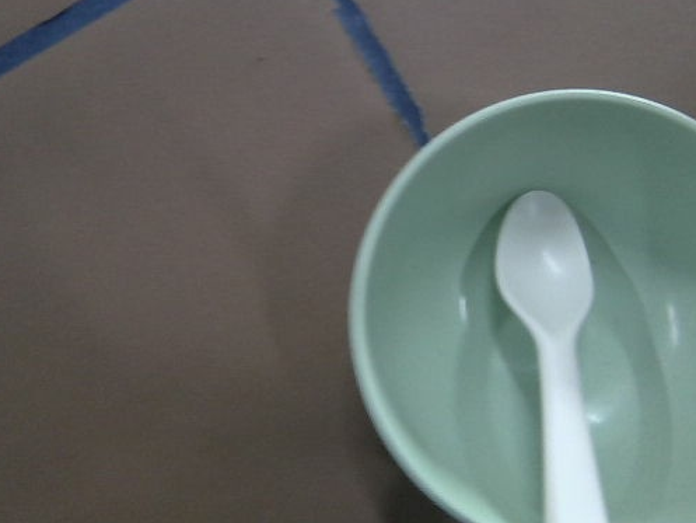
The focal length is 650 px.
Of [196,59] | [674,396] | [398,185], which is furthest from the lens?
[196,59]

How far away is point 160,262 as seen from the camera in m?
0.24

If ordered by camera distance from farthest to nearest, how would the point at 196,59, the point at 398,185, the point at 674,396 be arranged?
the point at 196,59 > the point at 674,396 > the point at 398,185

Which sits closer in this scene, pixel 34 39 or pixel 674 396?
pixel 674 396

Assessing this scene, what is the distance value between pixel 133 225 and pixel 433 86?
0.12 meters

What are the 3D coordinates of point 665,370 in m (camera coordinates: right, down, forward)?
(0.108, 0.037, 0.221)

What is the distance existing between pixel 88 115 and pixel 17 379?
101mm

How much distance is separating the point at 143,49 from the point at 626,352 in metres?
0.21

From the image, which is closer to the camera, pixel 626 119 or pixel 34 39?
pixel 626 119

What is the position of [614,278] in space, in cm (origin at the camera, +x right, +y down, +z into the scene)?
(9.5, 0.6, 23.1)

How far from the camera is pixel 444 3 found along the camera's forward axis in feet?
0.79

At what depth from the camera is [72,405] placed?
245 mm

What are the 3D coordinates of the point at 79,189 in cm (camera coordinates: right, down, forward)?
(-10.0, -2.7, 24.3)

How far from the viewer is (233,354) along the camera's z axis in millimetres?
242

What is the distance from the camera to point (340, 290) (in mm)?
241

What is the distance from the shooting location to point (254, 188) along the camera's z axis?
242 millimetres

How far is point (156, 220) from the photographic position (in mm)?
243

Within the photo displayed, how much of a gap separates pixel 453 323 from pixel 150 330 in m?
0.11

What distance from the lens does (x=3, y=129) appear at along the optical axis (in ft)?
0.80

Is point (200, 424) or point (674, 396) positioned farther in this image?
point (200, 424)

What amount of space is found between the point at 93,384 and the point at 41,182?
7.7 cm

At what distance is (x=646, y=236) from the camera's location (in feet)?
0.73

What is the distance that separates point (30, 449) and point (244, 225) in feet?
0.37
